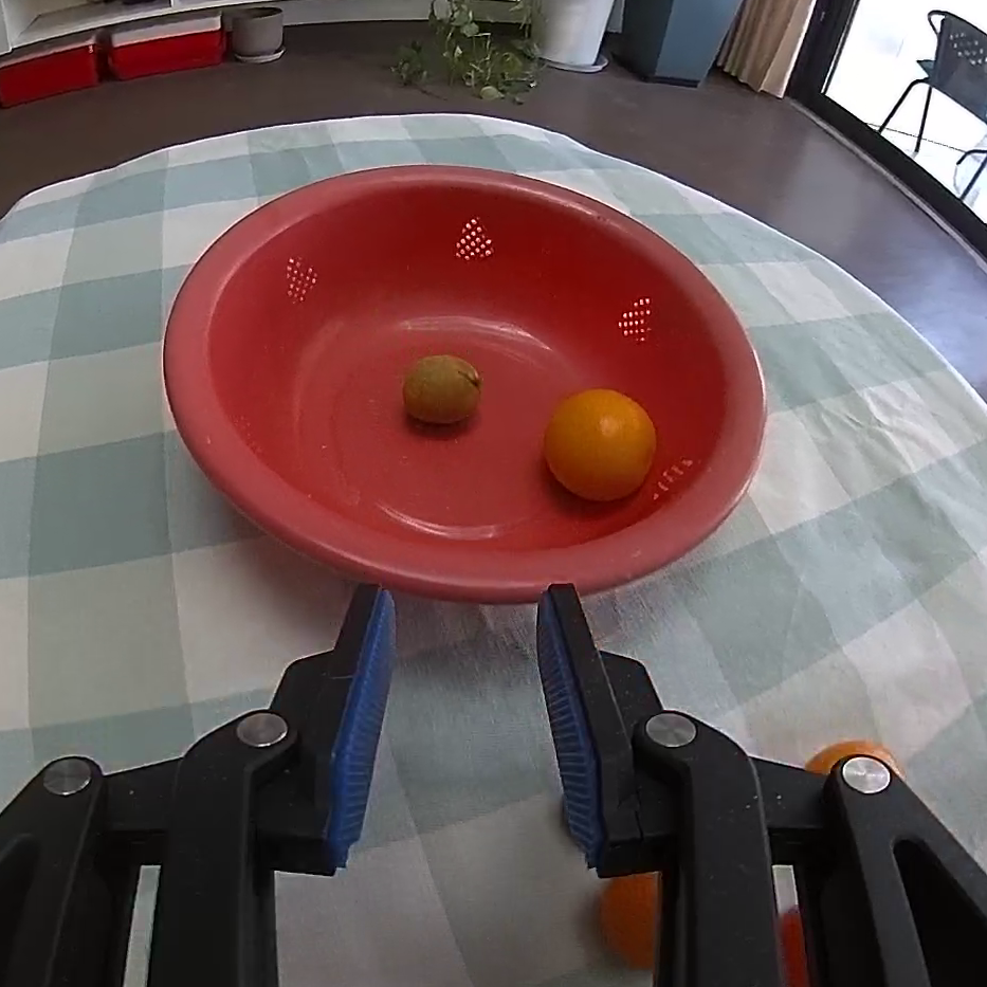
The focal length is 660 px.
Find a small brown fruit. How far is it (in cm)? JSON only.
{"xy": [439, 389], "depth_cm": 23.9}
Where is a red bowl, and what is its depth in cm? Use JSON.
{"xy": [298, 323], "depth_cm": 25.0}
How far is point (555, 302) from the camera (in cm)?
27.8
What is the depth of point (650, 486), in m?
0.217
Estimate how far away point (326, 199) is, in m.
0.242
